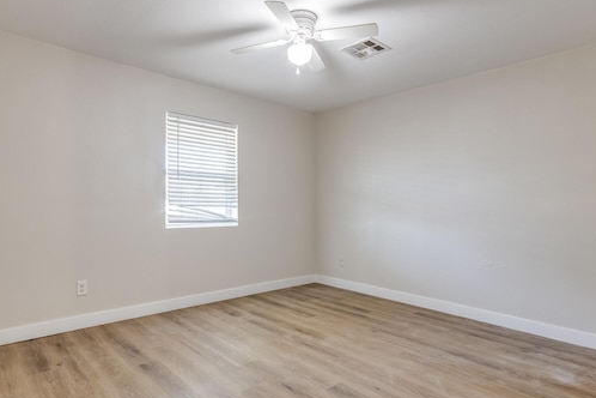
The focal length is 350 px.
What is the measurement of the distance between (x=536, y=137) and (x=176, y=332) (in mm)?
3464

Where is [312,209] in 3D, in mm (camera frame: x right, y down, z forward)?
(195, 144, 4940)

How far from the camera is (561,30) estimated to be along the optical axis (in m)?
2.66

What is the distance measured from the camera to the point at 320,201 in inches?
192

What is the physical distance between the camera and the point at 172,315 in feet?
10.6

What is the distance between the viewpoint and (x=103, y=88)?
3.00 m

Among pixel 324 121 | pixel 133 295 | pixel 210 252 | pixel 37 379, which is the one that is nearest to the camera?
pixel 37 379

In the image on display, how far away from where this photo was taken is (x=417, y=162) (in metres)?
3.91

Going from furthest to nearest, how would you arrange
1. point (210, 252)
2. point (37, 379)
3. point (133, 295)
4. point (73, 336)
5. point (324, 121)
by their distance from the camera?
point (324, 121), point (210, 252), point (133, 295), point (73, 336), point (37, 379)

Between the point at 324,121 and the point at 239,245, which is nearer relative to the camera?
the point at 239,245

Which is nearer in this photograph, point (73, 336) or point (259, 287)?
point (73, 336)

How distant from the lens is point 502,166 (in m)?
3.33

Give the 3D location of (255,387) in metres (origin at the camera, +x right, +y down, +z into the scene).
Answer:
(-0.25, 1.10, 2.02)

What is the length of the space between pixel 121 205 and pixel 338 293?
2661 mm

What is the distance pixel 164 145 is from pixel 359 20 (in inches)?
82.7

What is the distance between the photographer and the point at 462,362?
248 cm

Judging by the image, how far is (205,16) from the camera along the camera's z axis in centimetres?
233

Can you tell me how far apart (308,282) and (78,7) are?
152 inches

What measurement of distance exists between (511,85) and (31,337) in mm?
4520

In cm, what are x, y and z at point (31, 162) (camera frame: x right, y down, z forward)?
(-208, -28, 261)

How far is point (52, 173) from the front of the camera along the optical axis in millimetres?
2707

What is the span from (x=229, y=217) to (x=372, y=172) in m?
1.80

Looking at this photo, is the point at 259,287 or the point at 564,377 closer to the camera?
the point at 564,377
